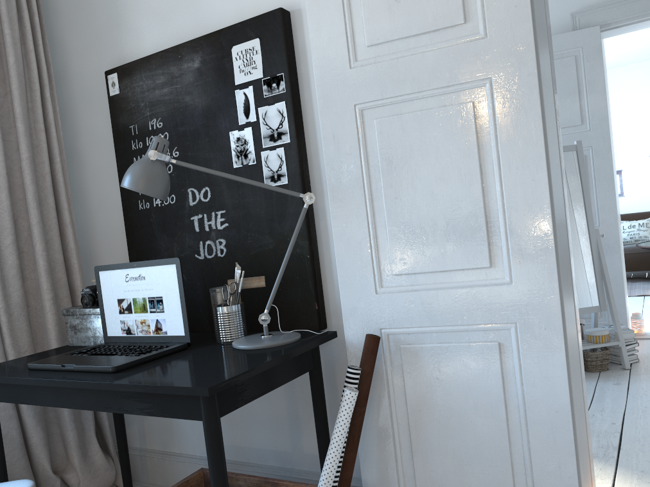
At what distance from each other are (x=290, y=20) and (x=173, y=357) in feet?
4.12

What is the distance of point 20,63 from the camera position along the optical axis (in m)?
2.51

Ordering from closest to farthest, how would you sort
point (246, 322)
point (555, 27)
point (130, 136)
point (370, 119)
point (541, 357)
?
point (541, 357)
point (370, 119)
point (246, 322)
point (130, 136)
point (555, 27)

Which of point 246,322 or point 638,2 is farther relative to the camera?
point 638,2

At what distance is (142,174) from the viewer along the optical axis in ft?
5.84

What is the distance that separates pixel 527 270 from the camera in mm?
1651

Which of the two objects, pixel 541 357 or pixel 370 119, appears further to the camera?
pixel 370 119

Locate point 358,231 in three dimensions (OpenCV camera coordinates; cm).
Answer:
(11, -4, 183)

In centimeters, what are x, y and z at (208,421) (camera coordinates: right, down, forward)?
(-30, 46, 145)

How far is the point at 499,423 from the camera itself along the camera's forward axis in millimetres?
1707

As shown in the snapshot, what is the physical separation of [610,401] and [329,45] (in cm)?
247

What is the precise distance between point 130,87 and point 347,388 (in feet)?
5.30

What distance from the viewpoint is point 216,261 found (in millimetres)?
2276

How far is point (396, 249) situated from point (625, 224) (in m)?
6.76

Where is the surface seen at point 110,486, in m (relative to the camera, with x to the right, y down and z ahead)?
(-0.97, 1.10, 2.56)

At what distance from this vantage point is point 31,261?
97.5 inches

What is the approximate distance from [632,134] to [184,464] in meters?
7.44

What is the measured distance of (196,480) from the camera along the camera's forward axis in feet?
6.70

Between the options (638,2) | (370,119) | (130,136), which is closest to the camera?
(370,119)

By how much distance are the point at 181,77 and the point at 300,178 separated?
0.69 m

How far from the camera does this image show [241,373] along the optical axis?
1.49 metres

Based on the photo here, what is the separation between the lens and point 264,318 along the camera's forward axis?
1.88m

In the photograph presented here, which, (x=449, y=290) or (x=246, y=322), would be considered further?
(x=246, y=322)
